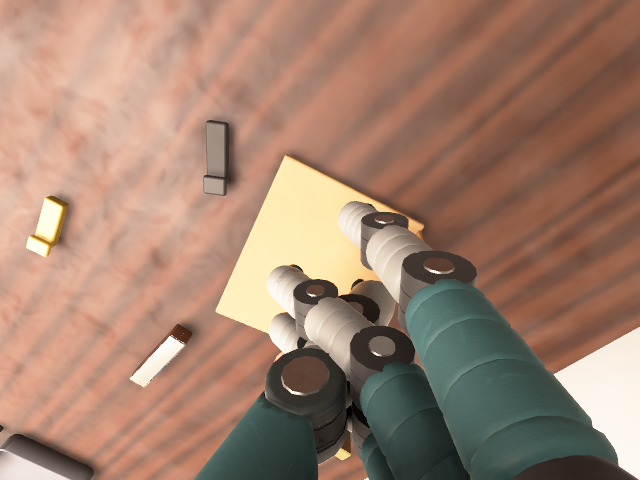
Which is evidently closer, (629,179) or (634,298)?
(629,179)

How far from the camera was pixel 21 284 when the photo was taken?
298 mm

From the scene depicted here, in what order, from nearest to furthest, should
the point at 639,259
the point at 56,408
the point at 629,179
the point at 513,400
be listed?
the point at 513,400
the point at 629,179
the point at 639,259
the point at 56,408

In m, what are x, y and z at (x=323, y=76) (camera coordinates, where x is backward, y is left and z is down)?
(-0.214, -0.002, -0.108)

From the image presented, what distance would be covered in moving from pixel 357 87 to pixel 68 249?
274mm

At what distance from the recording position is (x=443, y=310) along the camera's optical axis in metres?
0.065

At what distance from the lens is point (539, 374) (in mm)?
49

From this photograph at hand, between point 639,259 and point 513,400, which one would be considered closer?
point 513,400

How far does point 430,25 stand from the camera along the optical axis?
200mm

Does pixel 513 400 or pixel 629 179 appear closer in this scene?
pixel 513 400

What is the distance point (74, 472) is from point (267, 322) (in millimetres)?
351

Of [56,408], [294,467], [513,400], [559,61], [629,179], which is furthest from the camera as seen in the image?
[56,408]

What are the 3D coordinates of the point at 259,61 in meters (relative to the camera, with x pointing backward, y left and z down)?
(-0.212, 0.040, -0.117)

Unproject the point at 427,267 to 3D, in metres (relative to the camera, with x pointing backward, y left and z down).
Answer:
(-0.078, -0.026, 0.007)

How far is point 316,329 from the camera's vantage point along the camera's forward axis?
10.2cm

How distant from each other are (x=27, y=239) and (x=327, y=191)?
26.2 centimetres

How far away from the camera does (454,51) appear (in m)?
0.205

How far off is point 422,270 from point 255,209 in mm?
197

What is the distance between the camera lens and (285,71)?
214 millimetres

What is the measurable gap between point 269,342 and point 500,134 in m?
0.263

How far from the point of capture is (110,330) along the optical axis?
318mm

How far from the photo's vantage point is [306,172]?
9.31 inches

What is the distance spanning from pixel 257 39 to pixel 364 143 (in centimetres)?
9.6
